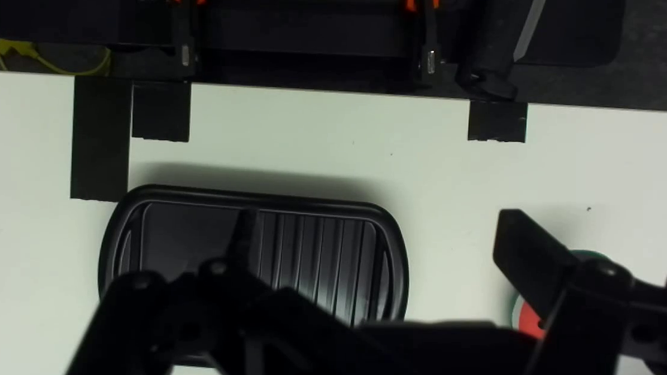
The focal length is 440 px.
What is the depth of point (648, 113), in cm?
37.9
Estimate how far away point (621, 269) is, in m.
0.115
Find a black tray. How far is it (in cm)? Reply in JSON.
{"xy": [327, 251], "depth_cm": 38.7}
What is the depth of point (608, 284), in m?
0.107
